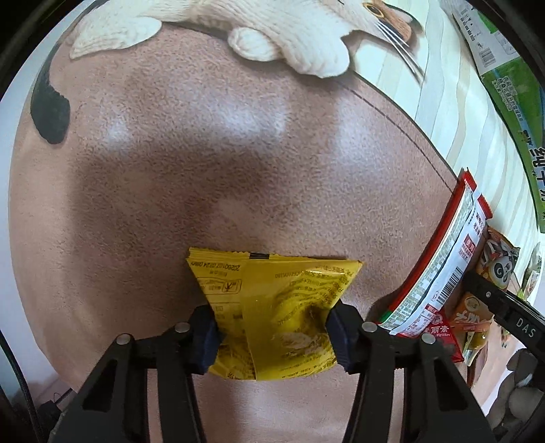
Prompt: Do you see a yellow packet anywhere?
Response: yes

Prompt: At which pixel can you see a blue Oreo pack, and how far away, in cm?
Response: not found

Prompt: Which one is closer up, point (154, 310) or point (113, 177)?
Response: point (113, 177)

